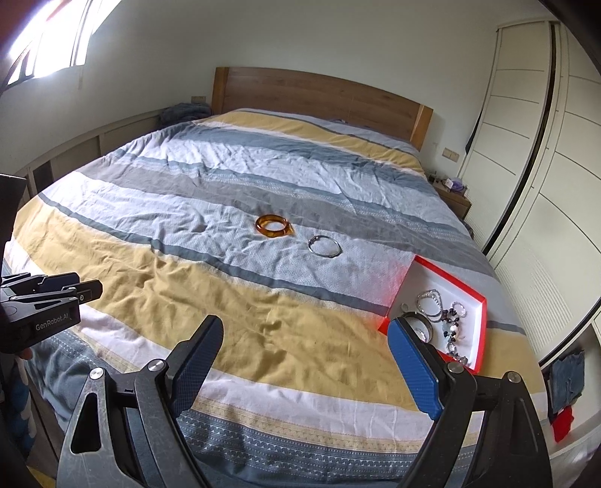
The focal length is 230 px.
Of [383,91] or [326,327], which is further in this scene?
[383,91]

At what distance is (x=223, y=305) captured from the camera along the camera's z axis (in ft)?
1.10

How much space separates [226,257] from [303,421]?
1.021ft

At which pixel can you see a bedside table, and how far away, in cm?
[453,195], 154.9 cm

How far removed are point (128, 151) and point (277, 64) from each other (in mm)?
1408

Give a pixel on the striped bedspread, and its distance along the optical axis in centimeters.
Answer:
(263, 330), 32.0 centimeters

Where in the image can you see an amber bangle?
[273, 225]

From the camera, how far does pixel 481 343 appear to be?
31.7 centimetres

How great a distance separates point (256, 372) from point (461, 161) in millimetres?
2327

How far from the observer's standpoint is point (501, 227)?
1.18 meters

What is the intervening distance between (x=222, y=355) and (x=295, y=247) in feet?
0.89

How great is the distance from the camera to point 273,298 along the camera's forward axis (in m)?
0.37

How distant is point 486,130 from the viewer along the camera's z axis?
4.256 feet

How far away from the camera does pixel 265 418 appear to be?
0.21 meters

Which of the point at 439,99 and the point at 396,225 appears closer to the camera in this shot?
the point at 396,225

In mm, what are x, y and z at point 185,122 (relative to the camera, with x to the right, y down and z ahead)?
(-808, -893, 1219)

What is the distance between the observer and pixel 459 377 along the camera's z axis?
6.3 centimetres

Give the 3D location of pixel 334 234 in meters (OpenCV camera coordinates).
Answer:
(0.067, -0.050, 0.538)

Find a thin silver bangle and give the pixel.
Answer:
(324, 246)

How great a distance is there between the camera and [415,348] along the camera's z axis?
0.09 m

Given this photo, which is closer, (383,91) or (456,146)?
(383,91)

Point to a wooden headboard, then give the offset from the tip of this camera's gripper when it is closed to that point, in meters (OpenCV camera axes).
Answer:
(319,94), offset (0.111, -1.323, 1.394)
